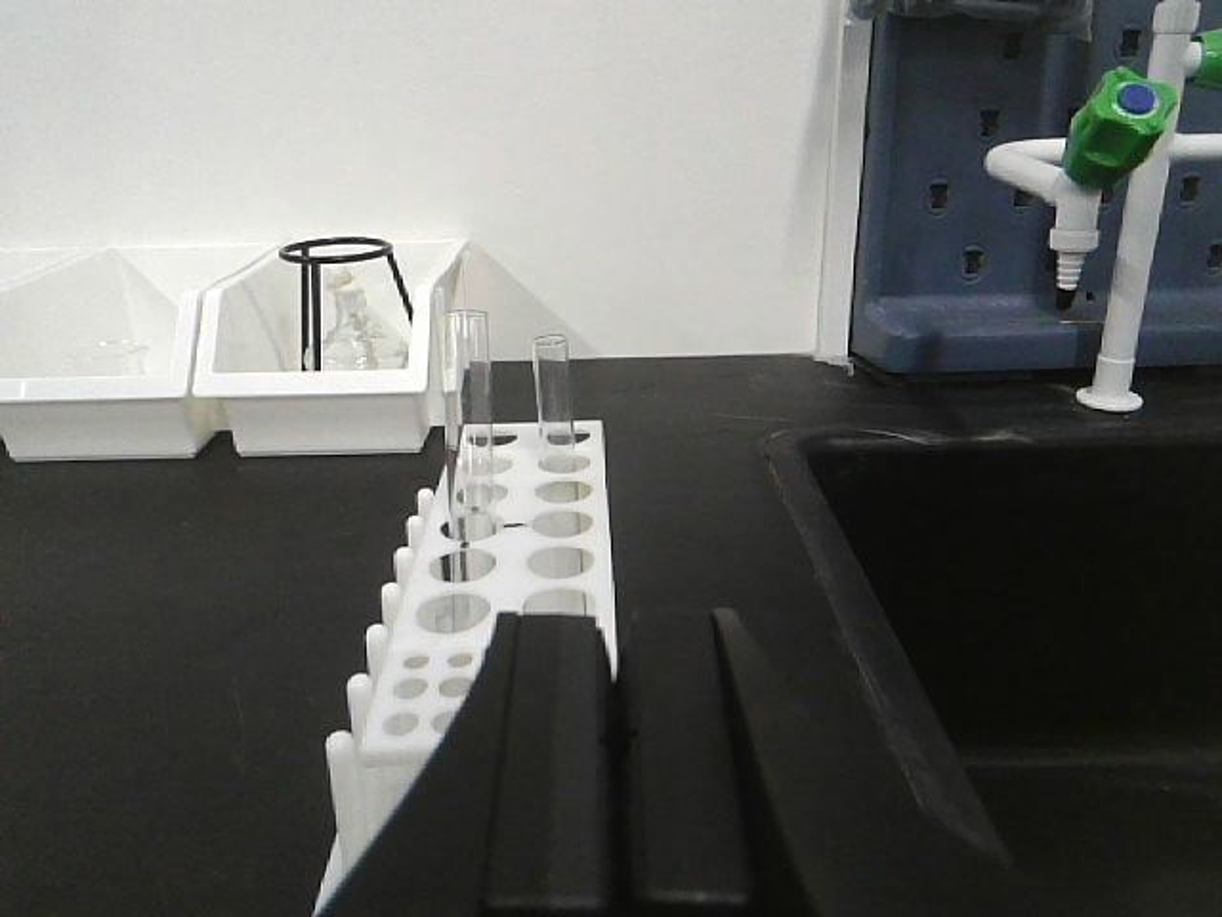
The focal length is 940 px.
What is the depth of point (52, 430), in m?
0.66
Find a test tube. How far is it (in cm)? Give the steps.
Pixel: (554, 400)
Opposite edges: (549, 335), (558, 470)
Span in pixels = √((558 − 549)² + (470 − 335)²) = 135 px
True span ≈ 5.8 cm
Distance from the camera = focal length × true span ÷ span in pixels = 940 × 5.8 ÷ 135 = 40.4 cm
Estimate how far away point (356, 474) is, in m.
0.63
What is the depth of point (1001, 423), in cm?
69.0
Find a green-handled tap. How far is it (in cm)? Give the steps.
Pixel: (1117, 125)
Opposite edges: (1085, 107), (1148, 151)
Span in pixels = √((1148 − 1085)² + (151 − 107)²) = 77 px
True span ≈ 3.6 cm
Distance from the camera = focal length × true span ÷ span in pixels = 940 × 3.6 ÷ 77 = 43.9 cm
